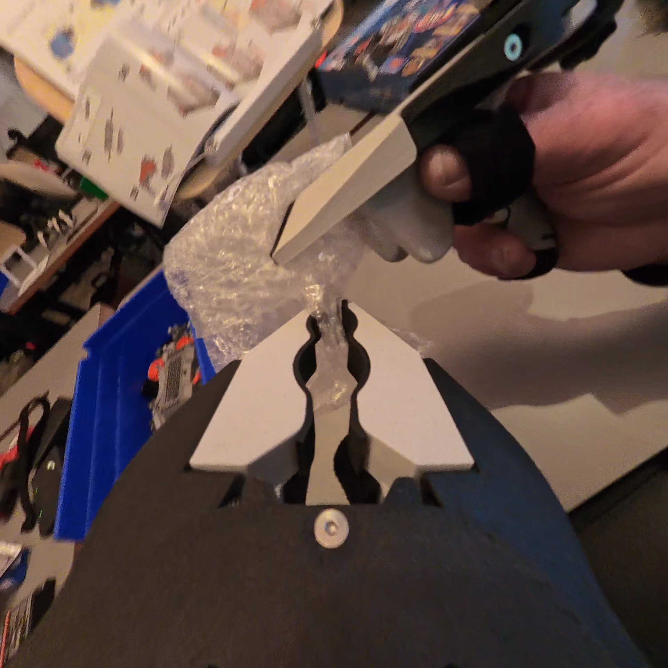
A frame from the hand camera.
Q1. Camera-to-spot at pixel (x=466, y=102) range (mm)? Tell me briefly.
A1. It's about 91 mm away.

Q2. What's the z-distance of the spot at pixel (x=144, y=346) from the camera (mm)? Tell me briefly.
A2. That's 482 mm.

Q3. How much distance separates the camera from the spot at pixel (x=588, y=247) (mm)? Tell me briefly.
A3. It's about 137 mm away.

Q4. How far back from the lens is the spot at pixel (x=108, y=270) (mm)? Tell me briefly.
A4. Looks like 2188 mm.

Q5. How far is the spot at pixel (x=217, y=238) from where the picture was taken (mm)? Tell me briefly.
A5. About 130 mm from the camera.

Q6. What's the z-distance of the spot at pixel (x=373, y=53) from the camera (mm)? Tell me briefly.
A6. The camera is 493 mm from the spot at pixel (x=373, y=53).

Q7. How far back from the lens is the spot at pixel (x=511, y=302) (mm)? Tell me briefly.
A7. Maybe 267 mm.

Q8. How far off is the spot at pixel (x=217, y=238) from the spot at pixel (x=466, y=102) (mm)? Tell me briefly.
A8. Straight line: 109 mm.

